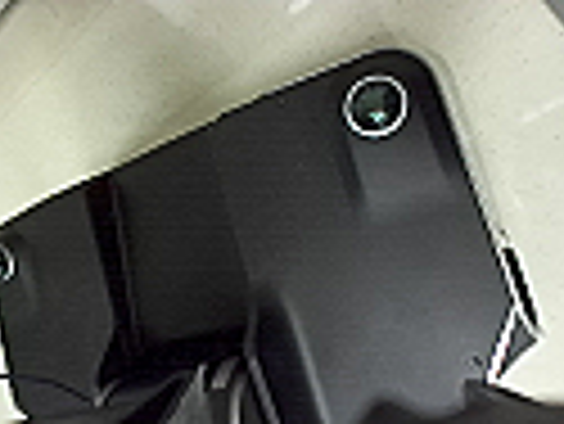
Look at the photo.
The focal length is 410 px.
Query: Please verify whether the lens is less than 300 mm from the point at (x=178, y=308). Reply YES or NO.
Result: NO
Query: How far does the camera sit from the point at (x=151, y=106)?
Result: 757 mm
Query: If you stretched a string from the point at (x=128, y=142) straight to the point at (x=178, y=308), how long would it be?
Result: 434 mm
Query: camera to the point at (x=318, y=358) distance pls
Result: 385 mm
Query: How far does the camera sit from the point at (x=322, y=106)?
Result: 378 mm
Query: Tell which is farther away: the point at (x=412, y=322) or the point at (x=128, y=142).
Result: The point at (x=128, y=142)
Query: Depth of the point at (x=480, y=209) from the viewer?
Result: 338 mm
